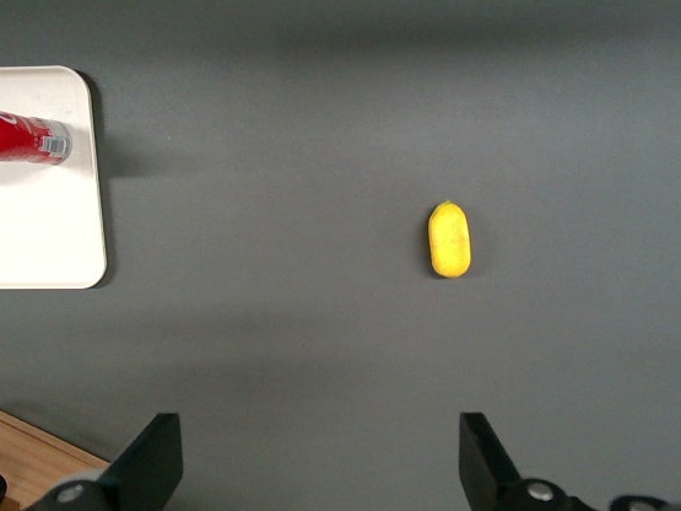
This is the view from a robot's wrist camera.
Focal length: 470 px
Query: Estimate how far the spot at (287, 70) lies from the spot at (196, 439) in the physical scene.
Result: Approx. 48.7 cm.
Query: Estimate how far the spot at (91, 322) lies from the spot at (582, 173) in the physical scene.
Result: Approx. 64.0 cm.
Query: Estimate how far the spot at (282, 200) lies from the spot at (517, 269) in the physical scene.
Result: Approx. 29.9 cm.
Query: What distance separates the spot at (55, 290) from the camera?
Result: Approx. 60.6 cm.
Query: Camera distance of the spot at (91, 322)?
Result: Approx. 61.1 cm.
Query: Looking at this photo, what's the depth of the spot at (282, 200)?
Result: Approx. 57.6 cm.
